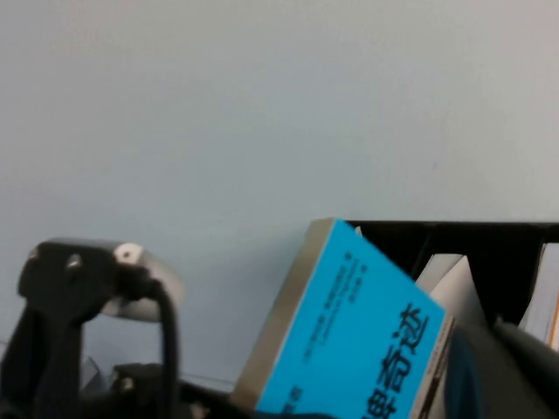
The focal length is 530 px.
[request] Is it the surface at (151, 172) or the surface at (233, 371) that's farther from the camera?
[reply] The surface at (233, 371) is more distant.
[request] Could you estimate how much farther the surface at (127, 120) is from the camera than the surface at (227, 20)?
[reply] 99 mm, approximately.
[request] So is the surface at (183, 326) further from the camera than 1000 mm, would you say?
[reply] no
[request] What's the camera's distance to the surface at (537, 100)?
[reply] Maybe 365 mm.
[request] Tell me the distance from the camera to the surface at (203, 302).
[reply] Looks like 639 mm.
